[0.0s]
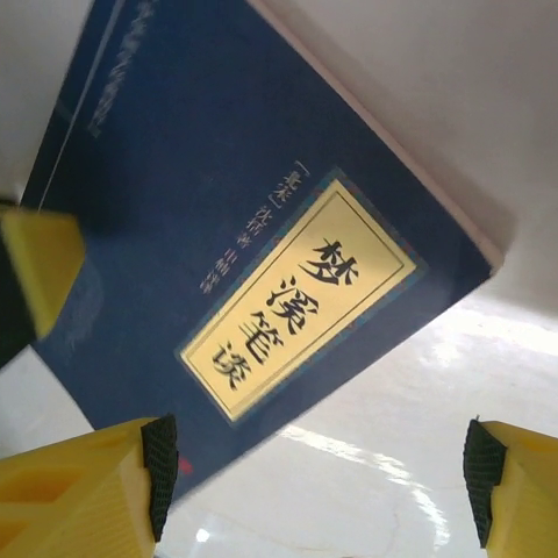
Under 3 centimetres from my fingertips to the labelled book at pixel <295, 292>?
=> No.
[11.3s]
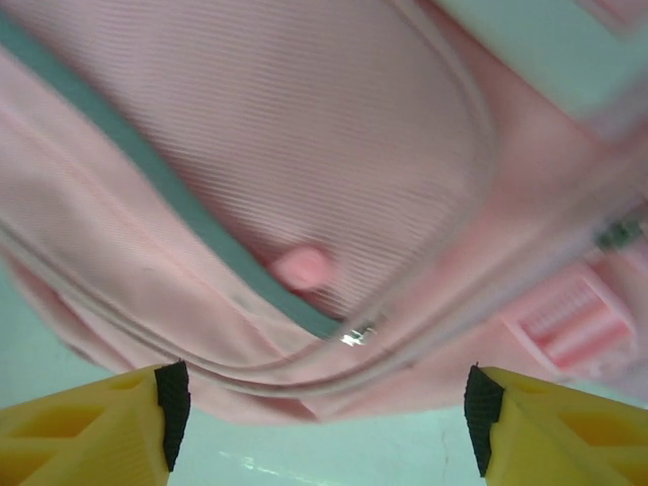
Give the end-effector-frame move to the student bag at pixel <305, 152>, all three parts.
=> Left 0.8 centimetres; up 3.8 centimetres; forward 6.9 centimetres.
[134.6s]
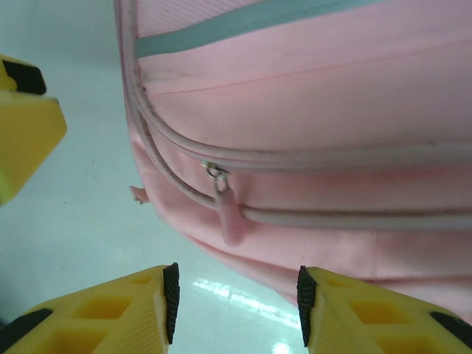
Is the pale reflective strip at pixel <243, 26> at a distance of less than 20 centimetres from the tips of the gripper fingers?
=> Yes.
